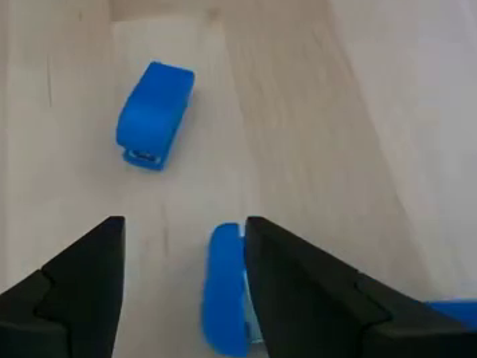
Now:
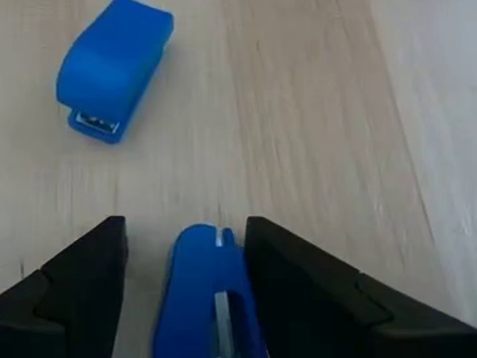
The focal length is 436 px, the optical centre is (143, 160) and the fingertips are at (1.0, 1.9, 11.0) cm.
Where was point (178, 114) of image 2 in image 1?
[204, 144]
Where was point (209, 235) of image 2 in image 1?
[234, 229]
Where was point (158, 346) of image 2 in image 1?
[205, 310]
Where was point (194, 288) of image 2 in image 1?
[226, 268]
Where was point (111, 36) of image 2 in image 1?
[150, 93]
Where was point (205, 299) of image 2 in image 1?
[234, 275]
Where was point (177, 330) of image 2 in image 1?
[217, 298]
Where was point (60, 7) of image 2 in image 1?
[108, 72]
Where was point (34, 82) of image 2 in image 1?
[95, 132]
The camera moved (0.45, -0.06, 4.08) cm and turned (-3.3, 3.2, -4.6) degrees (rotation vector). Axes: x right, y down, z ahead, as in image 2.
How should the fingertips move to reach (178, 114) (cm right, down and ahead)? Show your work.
Match in image 1: (204, 144)
Lens distortion: small
Corrected for the turn = (204, 144) rotated by (3.3, -3.2, 4.6) degrees = (182, 123)
Disparity in y = 123 - 114 = 9 px, too small to triangulate
Depth ~ 12.3 cm
Right of the camera = (x - centre x) * depth / focal length = (178 - 143) * 12.3 / 436 = 1.0 cm
Down from the camera = (y - centre y) * depth / focal length = (114 - 160) * 12.3 / 436 = -1.3 cm
Offset = (right, down, depth) - fingertips = (1.0, -1.3, 12.3) - (1.0, 1.9, 11.0) = (0.0, -3.2, 1.3) cm
If I closed now, would that point be between the fingertips? no
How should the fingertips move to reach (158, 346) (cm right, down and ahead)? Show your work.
Match in image 1: (205, 310)
Lens distortion: small
Corrected for the turn = (205, 310) rotated by (3.3, -3.2, 4.6) degrees = (169, 285)
Disparity in y = 285 - 346 = -61 px
Pixels from centre = 285 - 160 = 125 px
Depth = (focal length * move down - pixels from centre * move ahead) / disparity = (436 * (-0.06) - 125 * 4.08) / (-61) = (-26.16 - 510) / (-61) = -536.16 / (-61) = 8.8 cm
Right of the camera = (x - centre x) * depth / focal length = (158 - 143) * 8.8 / 436 = 0.3 cm
Down from the camera = (y - centre y) * depth / focal length = (346 - 160) * 8.8 / 436 = 3.8 cm
Offset = (right, down, depth) - fingertips = (0.3, 3.8, 8.8) - (1.0, 1.9, 11.0) = (-0.7, 1.9, -2.2) cm
If I closed now, would that point be between the fingertips? maybe
